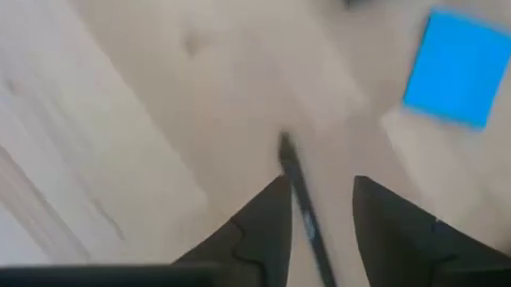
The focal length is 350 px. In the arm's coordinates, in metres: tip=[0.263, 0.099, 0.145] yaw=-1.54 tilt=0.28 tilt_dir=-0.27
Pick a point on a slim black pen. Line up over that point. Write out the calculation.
Slim black pen: at (309, 218)
Where the gripper would land: (293, 139)
Error right in the image ≈ 0.012 m
Error up in the image ≈ -0.060 m
Image right, in the arm's axes = (cos(yaw), sin(yaw)) = (cos(-1.54), sin(-1.54)) = (0.031, -1.000)
Image up, in the arm's axes = (-sin(yaw), cos(yaw)) = (1.000, 0.031)
Move = error right × image right + error up × image up = 0.012 × (0.031, -1.000) + (-0.060) × (1.000, 0.031) = (-0.060, -0.014) m
Goal = tip + move = (0.263, 0.099) + (-0.060, -0.014) = (0.203, 0.085) m
Distance to move = √((-0.060)² + (-0.014)²) = 0.062 m
Already lined up (within 0.02 m)? 0.062 ≥ 0.02, so no
